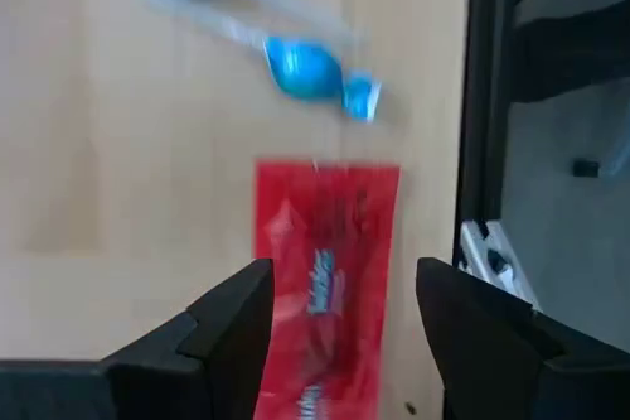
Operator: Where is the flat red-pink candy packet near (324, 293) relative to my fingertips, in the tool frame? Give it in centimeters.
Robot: 0.6 left, 3.5 down, 4.9 forward
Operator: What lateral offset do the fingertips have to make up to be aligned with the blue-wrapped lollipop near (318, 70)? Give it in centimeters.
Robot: 0.9 left
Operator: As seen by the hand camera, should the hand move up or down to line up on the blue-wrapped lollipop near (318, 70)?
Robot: up
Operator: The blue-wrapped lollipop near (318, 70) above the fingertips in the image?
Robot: yes
